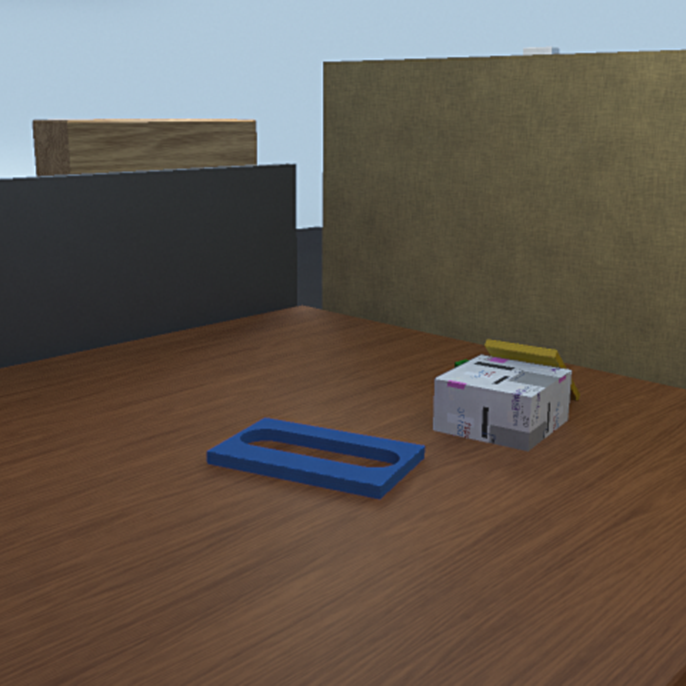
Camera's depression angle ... 15 degrees
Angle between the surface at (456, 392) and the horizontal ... 90 degrees
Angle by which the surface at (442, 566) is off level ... 0 degrees
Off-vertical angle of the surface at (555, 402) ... 0 degrees
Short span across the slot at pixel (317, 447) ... 5 centimetres
